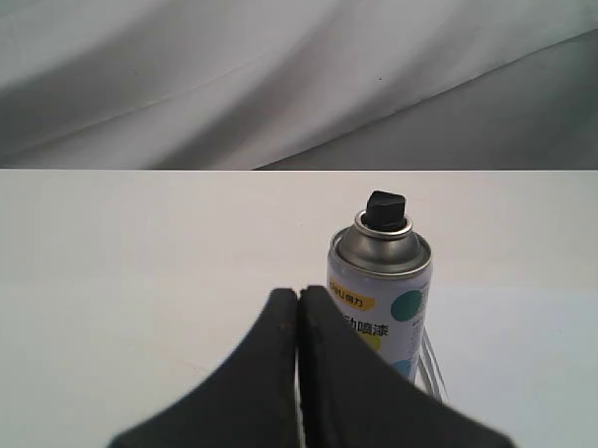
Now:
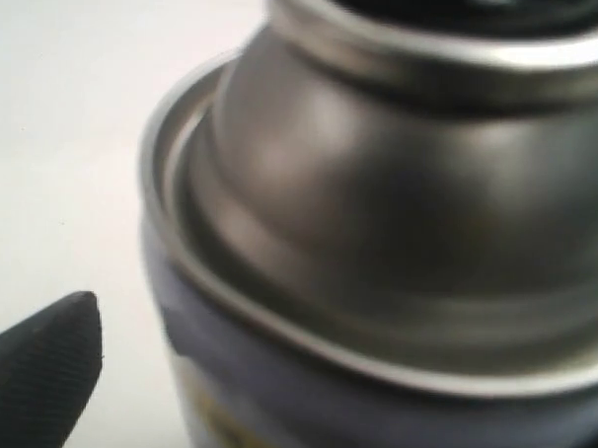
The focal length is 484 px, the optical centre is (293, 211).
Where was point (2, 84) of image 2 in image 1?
[171, 234]
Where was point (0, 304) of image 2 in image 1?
[206, 335]
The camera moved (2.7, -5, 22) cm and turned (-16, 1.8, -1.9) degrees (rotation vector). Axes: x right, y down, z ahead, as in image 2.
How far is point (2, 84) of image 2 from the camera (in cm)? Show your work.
Same point in image 1: (171, 234)
Lens distortion: small
Corrected for the turn = (171, 234) rotated by (16, -1.8, 1.9) degrees = (153, 92)
Disparity in x = 153 - 2 = 151 px
Pixels from centre = 153 - 293 = -140 px
Depth = (focal length × move right - pixels from centre × move ahead) / disparity = (484 × 2.7 - (-140) × 22) / 151 = (1306.8 - (-3080)) / 151 = 4386.8 / 151 = 29.1 cm
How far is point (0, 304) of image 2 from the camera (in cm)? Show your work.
Same point in image 1: (206, 335)
Lens distortion: small
Corrected for the turn = (206, 335) rotated by (16, -1.8, 1.9) degrees = (191, 194)
Disparity in x = 191 - 0 = 191 px
Pixels from centre = 191 - 293 = -102 px
Depth = (focal length × move right - pixels from centre × move ahead) / disparity = (484 × 2.7 - (-102) × 22) / 191 = (1306.8 - (-2244)) / 191 = 3550.8 / 191 = 18.6 cm
